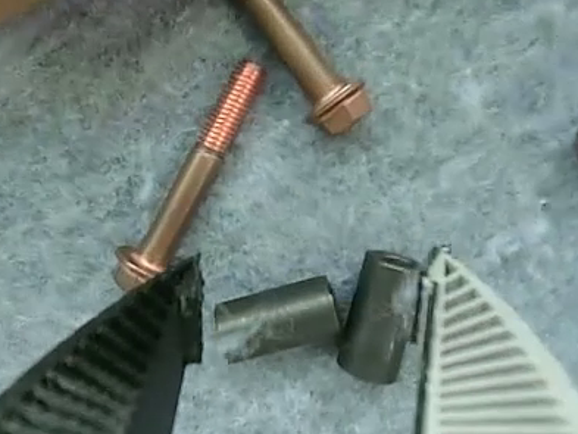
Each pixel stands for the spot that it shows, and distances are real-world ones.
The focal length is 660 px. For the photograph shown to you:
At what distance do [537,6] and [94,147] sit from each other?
0.431ft

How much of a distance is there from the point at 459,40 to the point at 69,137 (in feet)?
0.381

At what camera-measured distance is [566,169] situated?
191 mm

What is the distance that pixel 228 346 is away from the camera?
188 millimetres

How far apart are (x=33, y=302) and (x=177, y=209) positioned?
0.191ft

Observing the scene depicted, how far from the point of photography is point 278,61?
0.620 feet

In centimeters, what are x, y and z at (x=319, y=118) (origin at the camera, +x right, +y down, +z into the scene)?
(0.8, -2.7, 18.0)

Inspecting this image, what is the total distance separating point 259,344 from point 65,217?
0.071 metres

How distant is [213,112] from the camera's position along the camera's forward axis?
18.6 centimetres

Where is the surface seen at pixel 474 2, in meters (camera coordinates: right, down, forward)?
(0.051, -0.059, 0.184)

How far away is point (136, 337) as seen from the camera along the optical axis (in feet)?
0.348

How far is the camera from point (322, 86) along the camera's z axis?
18.0 cm

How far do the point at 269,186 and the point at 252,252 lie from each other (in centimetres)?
2.1

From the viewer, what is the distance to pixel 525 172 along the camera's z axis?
0.192 m

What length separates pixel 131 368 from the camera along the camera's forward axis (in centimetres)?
9.9

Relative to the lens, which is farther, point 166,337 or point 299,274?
point 299,274

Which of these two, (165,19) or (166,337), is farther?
(165,19)

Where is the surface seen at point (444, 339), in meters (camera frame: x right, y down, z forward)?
(0.023, 0.018, 0.104)

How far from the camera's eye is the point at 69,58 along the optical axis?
0.191 m

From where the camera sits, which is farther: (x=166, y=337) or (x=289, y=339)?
(x=289, y=339)

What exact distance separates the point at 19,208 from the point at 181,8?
0.257 ft
